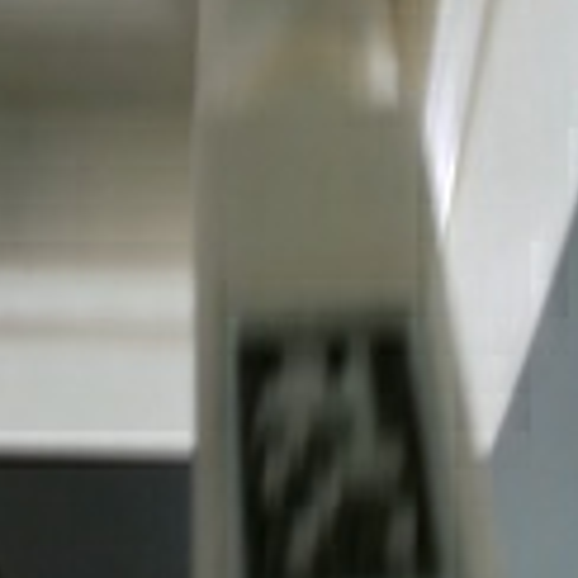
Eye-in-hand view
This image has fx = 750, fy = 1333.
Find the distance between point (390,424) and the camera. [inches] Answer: Approximately 3.4 inches.
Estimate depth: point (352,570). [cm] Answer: Approximately 8.1 centimetres.
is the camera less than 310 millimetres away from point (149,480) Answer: Yep.
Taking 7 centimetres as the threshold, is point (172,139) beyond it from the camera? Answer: Yep.
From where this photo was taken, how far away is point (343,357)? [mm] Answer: Approximately 91 millimetres.
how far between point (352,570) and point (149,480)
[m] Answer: Approximately 0.137 metres.
